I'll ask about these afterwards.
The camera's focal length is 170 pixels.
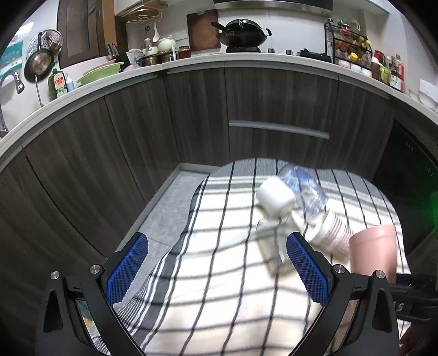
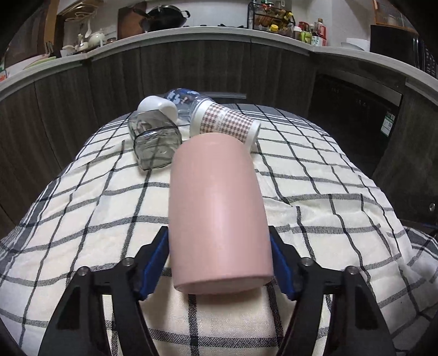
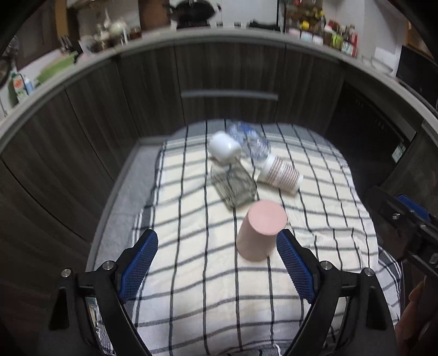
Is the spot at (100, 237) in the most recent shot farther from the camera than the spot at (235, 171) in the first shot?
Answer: yes
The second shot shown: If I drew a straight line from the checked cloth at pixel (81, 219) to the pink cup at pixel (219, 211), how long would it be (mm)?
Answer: 167 mm
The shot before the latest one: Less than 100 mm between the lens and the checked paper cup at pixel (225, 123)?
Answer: no
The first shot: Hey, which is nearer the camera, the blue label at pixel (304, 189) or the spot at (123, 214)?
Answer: the blue label at pixel (304, 189)
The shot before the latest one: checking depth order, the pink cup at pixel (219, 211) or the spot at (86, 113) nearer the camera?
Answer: the pink cup at pixel (219, 211)
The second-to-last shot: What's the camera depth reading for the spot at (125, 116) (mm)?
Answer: 407 mm
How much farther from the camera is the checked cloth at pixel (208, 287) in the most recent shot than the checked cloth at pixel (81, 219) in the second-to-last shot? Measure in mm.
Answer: 111 mm
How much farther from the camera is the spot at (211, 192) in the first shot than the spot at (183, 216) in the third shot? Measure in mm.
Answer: 73 mm
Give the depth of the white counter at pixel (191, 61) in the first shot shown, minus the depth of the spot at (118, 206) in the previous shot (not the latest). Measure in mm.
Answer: 547 mm
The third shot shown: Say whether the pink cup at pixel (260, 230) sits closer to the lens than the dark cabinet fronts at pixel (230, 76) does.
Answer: yes
